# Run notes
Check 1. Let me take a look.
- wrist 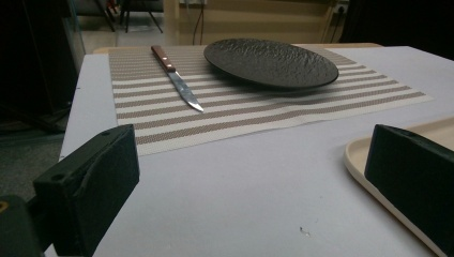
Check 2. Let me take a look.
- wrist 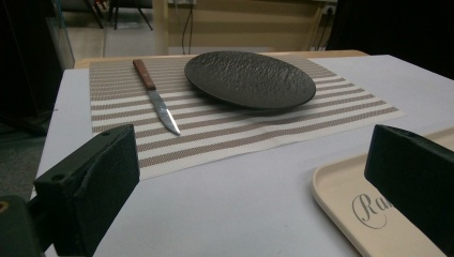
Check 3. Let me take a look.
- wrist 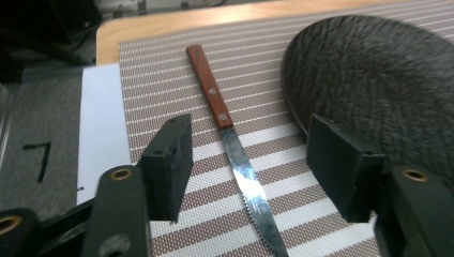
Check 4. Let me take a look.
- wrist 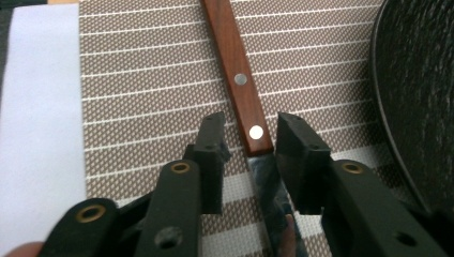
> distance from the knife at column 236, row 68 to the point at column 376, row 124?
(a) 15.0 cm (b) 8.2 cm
(b)
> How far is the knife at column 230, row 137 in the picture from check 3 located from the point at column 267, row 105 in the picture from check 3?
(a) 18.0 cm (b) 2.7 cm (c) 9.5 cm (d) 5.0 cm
(d)
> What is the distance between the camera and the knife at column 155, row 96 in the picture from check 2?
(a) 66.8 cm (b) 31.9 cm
(b)
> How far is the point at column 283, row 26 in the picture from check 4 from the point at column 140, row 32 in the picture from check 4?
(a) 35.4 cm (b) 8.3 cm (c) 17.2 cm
(b)
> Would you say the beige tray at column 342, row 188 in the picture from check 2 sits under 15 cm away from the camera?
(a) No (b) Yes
(a)
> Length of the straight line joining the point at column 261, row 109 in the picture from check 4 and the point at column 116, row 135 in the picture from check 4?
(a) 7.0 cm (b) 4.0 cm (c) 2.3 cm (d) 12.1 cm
(a)
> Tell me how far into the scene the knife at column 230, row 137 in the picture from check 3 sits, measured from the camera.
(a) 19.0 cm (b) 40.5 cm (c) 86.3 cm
(a)
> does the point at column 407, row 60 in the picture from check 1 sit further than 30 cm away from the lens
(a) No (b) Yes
(b)
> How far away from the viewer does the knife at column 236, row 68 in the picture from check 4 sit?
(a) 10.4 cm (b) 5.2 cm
(a)
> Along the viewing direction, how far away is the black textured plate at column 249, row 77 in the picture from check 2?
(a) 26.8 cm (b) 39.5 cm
(b)
